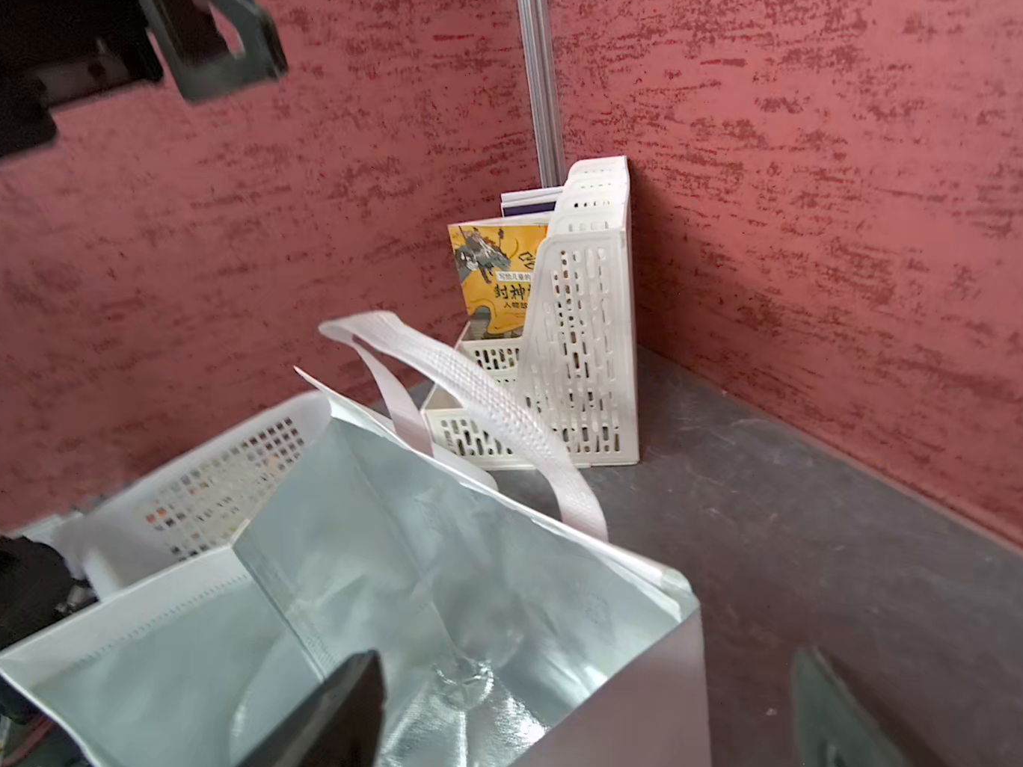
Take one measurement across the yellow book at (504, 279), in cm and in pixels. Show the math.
True span ~ 15.5 cm
Edge pixels: (498, 218), (510, 335)
Span in the image = sqrt((510 - 498)**2 + (335 - 218)**2) = 118 px
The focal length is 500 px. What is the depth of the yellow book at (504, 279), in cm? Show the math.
Distance = focal length * true span / span in the image = 500 * 15.5 / 118 = 65.7 cm
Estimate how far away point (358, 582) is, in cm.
34.7
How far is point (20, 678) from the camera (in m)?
0.232
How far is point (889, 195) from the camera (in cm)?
47.0
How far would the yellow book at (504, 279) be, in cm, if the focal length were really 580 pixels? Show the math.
Distance = focal length * true span / span in the image = 580 * 15.5 / 118 = 76.2 cm
